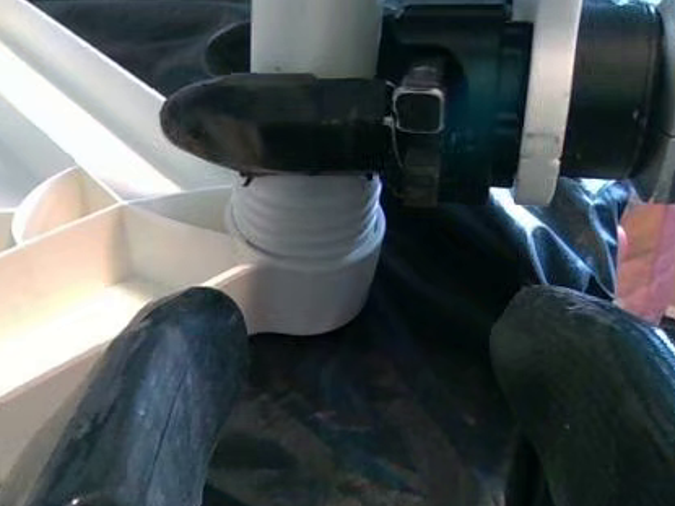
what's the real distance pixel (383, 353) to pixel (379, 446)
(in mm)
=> 33 millimetres
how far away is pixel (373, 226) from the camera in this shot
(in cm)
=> Maybe 20.4 centimetres.
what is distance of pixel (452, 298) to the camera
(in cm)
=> 22.7 centimetres or so.
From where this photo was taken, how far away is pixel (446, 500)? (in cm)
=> Pixel (446, 500) sits about 17.7 centimetres away.
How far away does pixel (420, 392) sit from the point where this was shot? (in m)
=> Somewhere near 0.200 metres.
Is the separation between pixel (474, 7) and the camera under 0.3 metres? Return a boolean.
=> True
